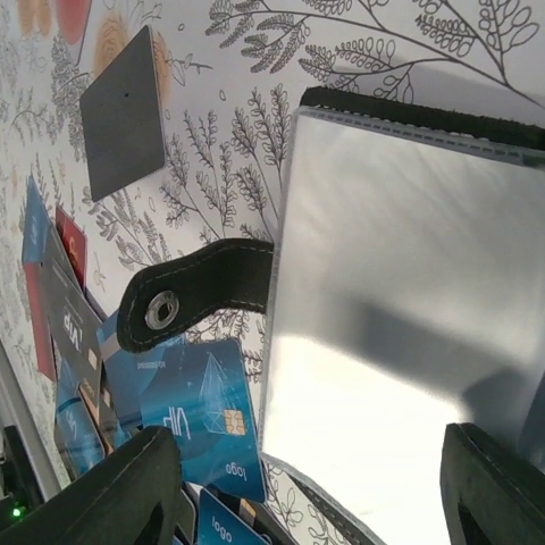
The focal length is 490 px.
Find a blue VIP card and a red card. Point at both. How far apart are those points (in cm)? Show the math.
Blue VIP card: pixel (195, 397), depth: about 18.2 cm
Red card: pixel (72, 235), depth: about 27.8 cm
Gap across the image: about 11.6 cm
Depth gap = 27.8 - 18.2 = 9.6 cm
Straight-line distance = sqrt(gap across the image^2 + depth gap^2) = sqrt(11.6^2 + 9.6^2) = 15.1 cm
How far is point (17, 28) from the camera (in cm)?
31.9
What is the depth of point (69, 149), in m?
0.265
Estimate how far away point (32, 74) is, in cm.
30.4
